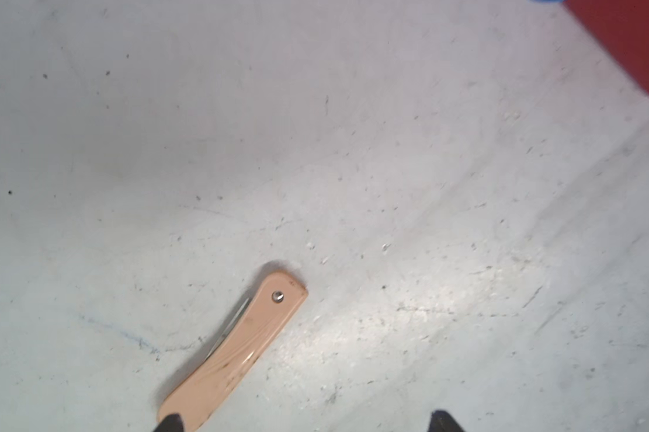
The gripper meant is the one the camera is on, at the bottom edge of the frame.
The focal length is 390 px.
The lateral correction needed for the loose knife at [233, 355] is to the left.
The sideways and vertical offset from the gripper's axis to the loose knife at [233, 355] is 2.7 cm left and 6.4 cm down.
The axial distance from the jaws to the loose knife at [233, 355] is 8.2 cm.
